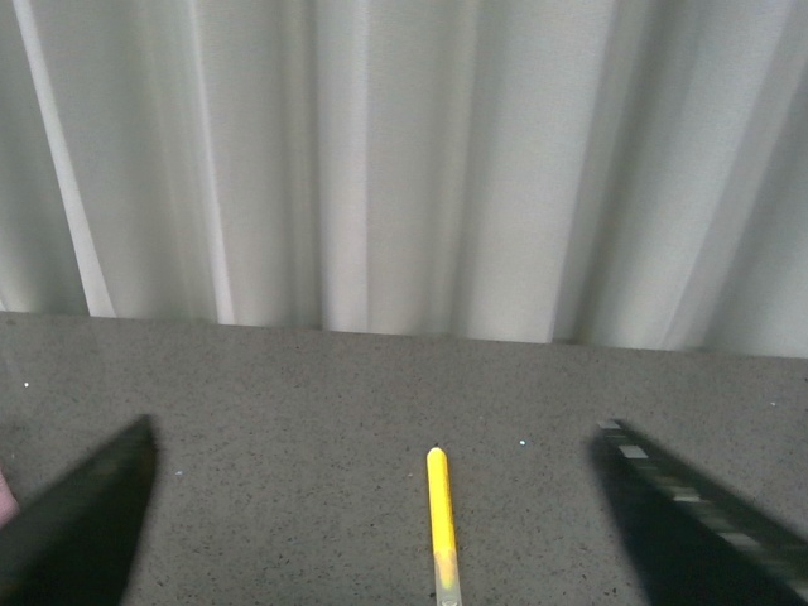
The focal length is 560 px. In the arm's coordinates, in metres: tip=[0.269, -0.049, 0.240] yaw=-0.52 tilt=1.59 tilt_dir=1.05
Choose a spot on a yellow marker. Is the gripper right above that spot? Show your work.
Yellow marker: pixel (438, 522)
Where the gripper would land: below the picture
Error right in the picture ≈ 0.067 m
Error up in the picture ≈ 0.226 m
Picture right, in the arm's axes = (cos(yaw), sin(yaw)) = (cos(-0.52), sin(-0.52)) = (0.868, -0.497)
Picture up, in the arm's axes = (-sin(yaw), cos(yaw)) = (0.497, 0.868)
Move = error right · picture right + error up · picture up = 0.067 · (0.868, -0.497) + 0.226 · (0.497, 0.868) = (0.170, 0.163) m
New position = tip + move = (0.269, -0.049) + (0.170, 0.163) = (0.439, 0.114) m
Length of the move = √(0.170² + 0.163²) = 0.236 m
Lined up (within 0.02 m)? 0.236 ≥ 0.02, so no
